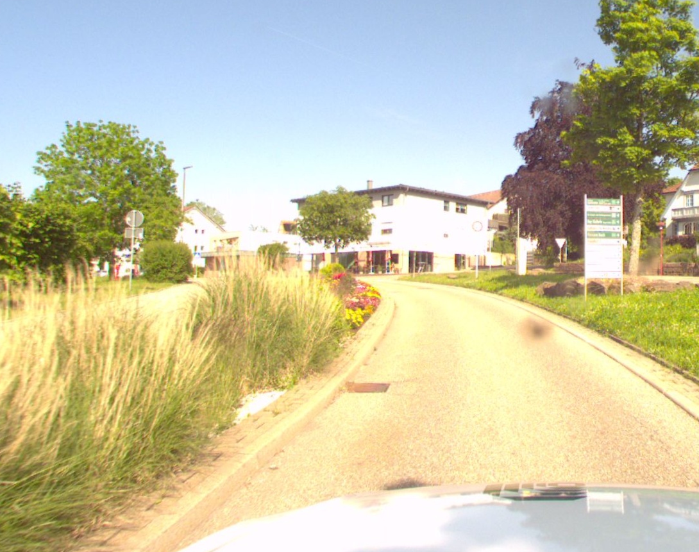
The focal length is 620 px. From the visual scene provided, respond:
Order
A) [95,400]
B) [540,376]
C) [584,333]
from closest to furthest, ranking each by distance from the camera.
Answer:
1. [95,400]
2. [540,376]
3. [584,333]

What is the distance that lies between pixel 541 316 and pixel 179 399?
456 inches

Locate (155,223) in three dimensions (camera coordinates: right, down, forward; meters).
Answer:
(-9.90, -2.92, 38.45)

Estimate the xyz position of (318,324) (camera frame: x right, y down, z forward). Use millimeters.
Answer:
(-277, 554, 7705)

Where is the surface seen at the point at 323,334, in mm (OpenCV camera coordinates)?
(-216, 668, 7707)

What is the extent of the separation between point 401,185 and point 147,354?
198 feet

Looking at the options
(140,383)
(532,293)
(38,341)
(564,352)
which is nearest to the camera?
(38,341)

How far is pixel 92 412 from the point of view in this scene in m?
3.81

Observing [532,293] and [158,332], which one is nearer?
[158,332]

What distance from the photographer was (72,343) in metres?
4.10

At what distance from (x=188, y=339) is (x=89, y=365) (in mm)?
806

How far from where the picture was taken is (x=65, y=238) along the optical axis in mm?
21970

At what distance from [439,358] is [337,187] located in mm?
53398

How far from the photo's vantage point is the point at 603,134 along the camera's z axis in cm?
1711

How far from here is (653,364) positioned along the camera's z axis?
7.47 metres

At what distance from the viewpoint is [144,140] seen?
48673mm

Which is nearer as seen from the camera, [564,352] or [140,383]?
[140,383]

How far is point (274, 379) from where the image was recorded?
7.25m

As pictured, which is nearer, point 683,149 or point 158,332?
point 158,332

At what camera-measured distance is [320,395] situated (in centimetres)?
674

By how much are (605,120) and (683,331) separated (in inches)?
513

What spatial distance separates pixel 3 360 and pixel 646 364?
22.4 ft

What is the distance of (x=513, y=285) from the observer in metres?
23.3
